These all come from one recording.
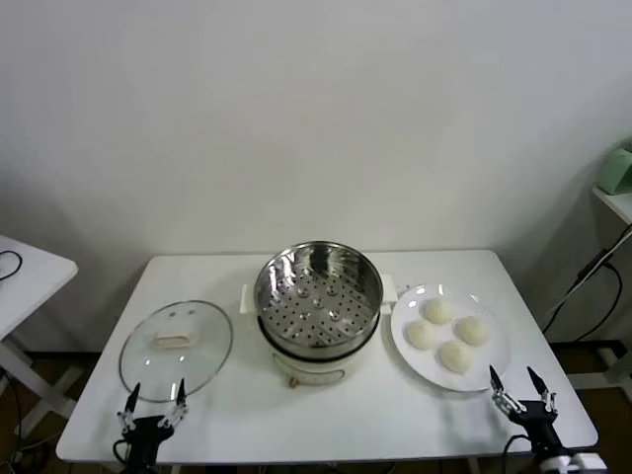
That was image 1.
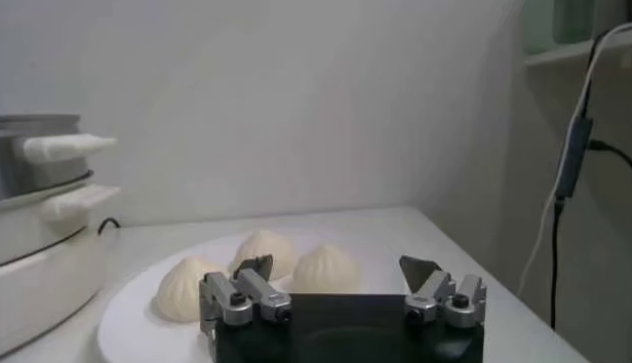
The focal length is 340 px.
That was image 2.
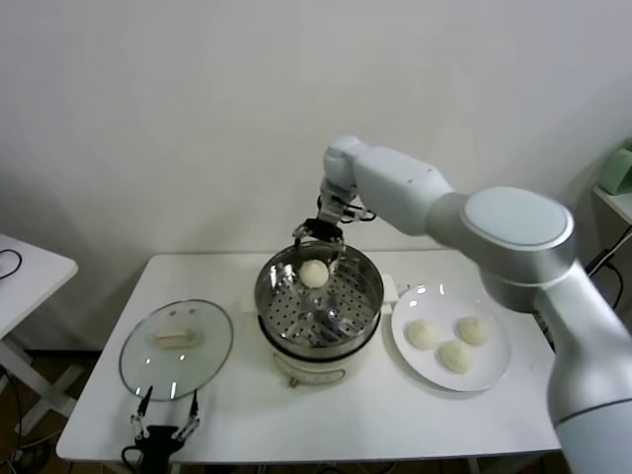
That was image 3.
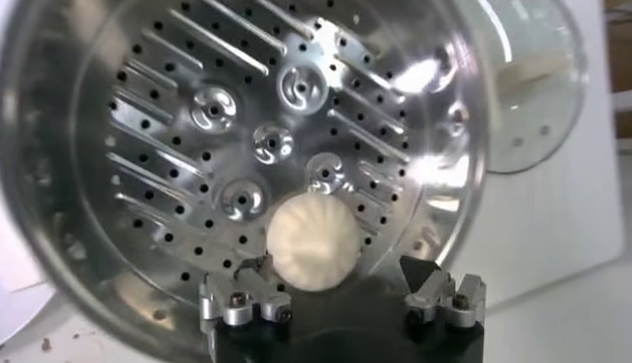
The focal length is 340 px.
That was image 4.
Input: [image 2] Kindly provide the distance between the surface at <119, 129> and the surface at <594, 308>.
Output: about 1.146 m
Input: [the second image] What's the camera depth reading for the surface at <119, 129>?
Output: about 0.624 m
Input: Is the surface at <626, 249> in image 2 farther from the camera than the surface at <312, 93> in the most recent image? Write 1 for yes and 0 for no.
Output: 1
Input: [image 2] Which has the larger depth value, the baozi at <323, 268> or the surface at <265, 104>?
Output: the surface at <265, 104>
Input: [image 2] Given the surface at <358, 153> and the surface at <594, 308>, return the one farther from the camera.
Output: the surface at <594, 308>
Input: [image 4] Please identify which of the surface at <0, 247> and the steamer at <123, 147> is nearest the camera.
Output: the steamer at <123, 147>
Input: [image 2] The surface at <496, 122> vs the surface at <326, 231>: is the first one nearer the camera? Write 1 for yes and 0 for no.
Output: 0
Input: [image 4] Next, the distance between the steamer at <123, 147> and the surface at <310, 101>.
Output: about 0.148 m
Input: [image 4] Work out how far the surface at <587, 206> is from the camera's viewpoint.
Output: about 0.551 m
